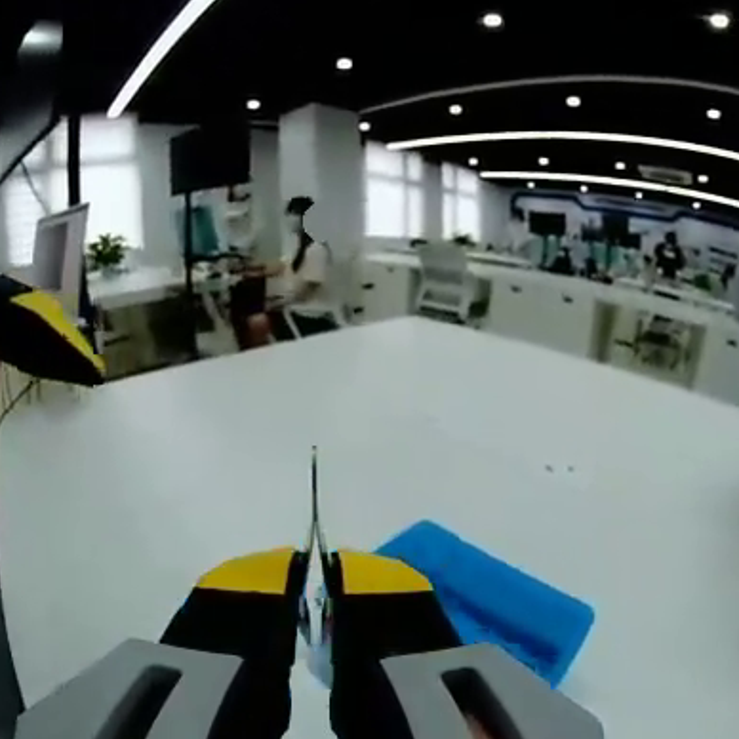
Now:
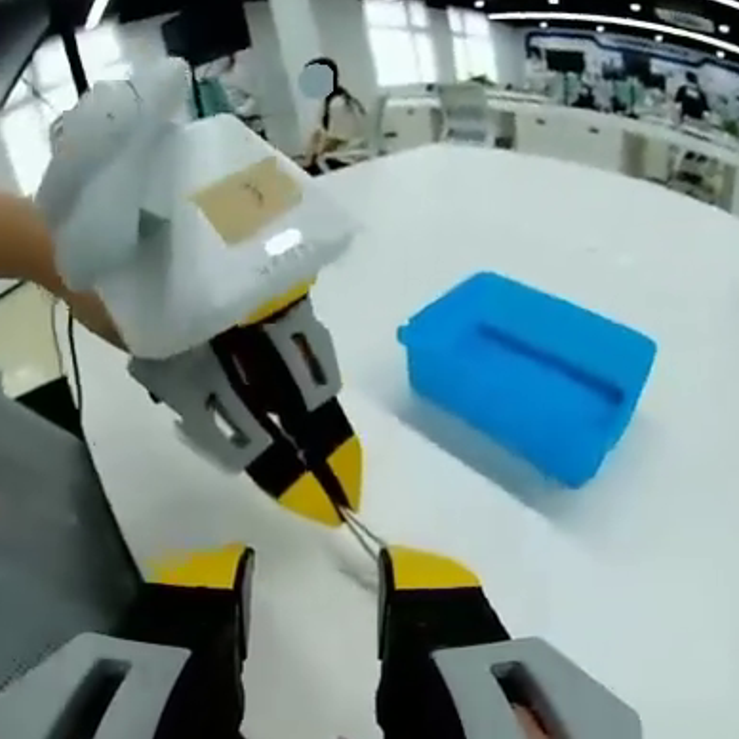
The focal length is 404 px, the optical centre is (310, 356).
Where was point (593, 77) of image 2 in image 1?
[571, 238]
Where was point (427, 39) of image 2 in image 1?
[419, 193]
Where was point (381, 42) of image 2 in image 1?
[376, 192]
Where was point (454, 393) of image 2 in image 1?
hidden
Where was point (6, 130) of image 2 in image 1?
[10, 193]
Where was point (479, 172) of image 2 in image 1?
[447, 358]
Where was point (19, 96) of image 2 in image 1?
[31, 163]
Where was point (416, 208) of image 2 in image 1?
[374, 403]
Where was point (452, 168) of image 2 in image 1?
[420, 352]
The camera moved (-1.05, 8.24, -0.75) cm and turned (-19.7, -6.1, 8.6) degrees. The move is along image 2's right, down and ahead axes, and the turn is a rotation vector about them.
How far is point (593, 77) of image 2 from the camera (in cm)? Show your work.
Match in image 1: (571, 238)
Lens distortion: too large to triangulate
Depth ≈ 304.3 cm
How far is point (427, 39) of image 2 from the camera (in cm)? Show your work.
Match in image 1: (419, 193)
Lens distortion: too large to triangulate
Depth ≈ 399.3 cm
